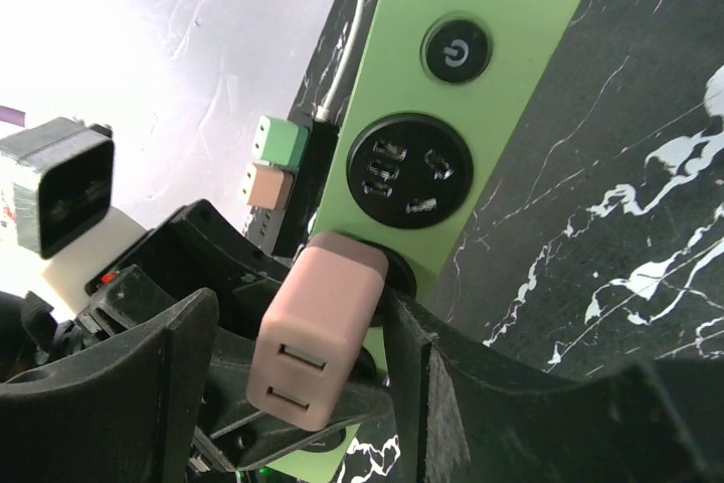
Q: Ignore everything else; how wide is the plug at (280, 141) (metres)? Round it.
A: Approximately 0.05 m
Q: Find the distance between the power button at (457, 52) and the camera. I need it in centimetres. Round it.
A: Approximately 11 cm
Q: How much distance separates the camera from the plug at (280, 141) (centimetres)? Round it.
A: Approximately 43 cm
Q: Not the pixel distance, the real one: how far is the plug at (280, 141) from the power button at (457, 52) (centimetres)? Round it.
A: Approximately 33 cm
